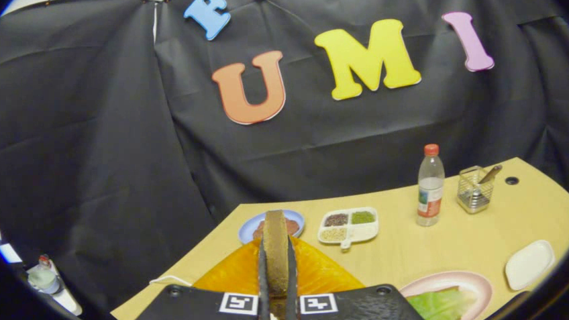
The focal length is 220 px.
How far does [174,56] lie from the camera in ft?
2.65

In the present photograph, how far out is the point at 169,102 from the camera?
2.800ft

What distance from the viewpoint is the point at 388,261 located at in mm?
377

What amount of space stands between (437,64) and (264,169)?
0.89 m

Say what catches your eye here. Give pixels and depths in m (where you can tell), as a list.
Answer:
- upright clear plastic bottle [430,185]
- blue round plate [250,225]: 0.671 m
- light wooden table [428,249]: 0.361 m
- white divided tray [350,226]: 0.545 m
- pink-rimmed round plate [475,282]
- leafy greens [440,307]

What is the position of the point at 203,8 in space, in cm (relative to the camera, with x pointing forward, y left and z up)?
(74.2, 40.5, 83.6)

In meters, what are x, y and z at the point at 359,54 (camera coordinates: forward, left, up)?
(0.693, -0.290, 0.457)

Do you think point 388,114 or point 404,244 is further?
point 388,114

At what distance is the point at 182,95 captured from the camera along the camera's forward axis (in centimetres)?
85.0

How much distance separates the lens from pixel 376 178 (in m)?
0.82

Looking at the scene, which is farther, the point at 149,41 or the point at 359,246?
the point at 149,41

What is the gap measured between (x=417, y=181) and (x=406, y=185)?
4.9 centimetres

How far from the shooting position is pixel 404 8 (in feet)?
1.83

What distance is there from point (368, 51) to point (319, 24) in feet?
0.77

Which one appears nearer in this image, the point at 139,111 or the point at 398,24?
the point at 398,24

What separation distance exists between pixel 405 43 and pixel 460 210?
71.2cm

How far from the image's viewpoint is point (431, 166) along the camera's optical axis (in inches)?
15.69

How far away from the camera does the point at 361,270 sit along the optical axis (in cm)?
38.2
